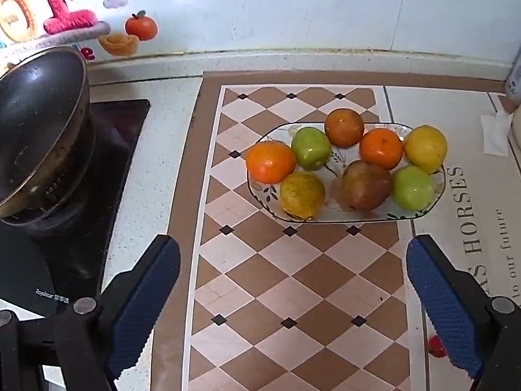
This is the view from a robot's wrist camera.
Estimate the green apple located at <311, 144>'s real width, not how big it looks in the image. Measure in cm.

approx. 4.8cm

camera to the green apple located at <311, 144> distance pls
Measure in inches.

approx. 16.7in

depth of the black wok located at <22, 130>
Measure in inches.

approx. 16.7in

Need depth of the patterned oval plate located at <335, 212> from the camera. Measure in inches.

approx. 16.3in

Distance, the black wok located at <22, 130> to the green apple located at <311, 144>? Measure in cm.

approx. 49.7cm

